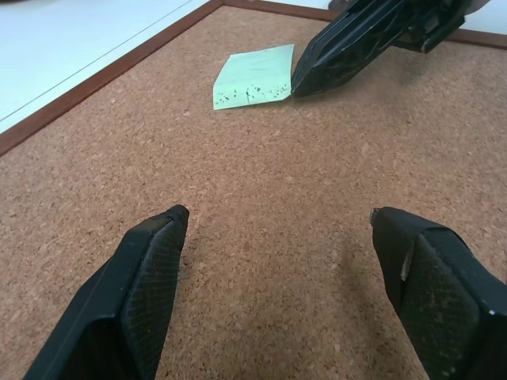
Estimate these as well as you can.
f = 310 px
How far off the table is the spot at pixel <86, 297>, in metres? 0.06
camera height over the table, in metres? 0.12
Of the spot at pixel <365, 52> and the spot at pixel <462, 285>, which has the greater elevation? spot at pixel <462, 285>
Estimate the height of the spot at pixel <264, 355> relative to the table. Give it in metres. 0.00
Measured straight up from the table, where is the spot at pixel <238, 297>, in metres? 0.00
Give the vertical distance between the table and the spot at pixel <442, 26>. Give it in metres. 0.04
